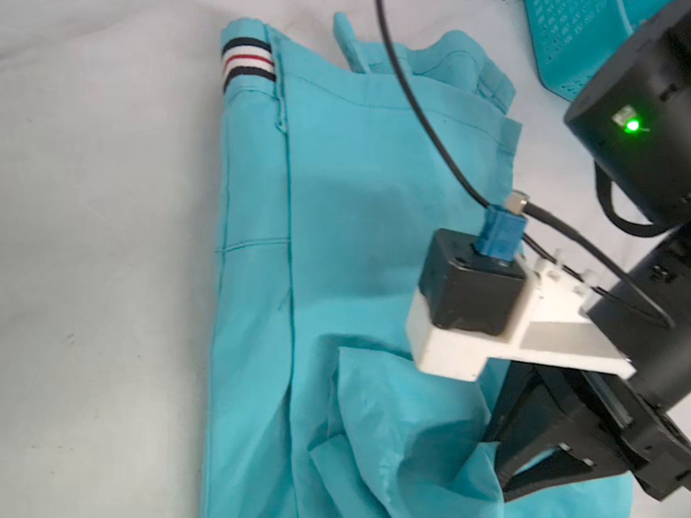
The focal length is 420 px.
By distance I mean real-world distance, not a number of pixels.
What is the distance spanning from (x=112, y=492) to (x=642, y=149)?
235 millimetres

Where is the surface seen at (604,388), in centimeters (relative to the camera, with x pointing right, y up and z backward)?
(10.4, -4.9, -15.1)

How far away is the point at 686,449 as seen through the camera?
0.447ft

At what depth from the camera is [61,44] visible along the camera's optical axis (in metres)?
0.218

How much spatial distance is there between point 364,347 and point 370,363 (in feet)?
0.059

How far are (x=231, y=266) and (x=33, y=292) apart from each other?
2.73 inches

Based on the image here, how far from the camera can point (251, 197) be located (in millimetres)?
212

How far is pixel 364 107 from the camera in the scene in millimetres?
257

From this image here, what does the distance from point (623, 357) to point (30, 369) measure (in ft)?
0.736

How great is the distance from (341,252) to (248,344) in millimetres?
63

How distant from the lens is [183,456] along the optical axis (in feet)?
0.629

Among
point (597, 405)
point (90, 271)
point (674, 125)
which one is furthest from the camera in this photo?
point (90, 271)

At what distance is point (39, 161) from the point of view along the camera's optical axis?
20.0cm

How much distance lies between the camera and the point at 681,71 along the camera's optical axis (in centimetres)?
13.2

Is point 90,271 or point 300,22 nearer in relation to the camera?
point 90,271

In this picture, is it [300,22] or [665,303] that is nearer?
[665,303]

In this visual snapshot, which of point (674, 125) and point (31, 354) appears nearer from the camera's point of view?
point (674, 125)

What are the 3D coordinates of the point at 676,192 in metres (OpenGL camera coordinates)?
(0.125, 0.024, -0.143)

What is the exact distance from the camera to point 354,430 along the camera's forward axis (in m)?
0.188

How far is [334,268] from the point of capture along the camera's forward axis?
0.223 m

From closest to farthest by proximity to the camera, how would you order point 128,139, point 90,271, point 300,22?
point 90,271 < point 128,139 < point 300,22

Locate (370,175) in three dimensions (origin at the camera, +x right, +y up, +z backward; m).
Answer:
(0.017, 0.043, -0.247)

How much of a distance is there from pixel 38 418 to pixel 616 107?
235 mm
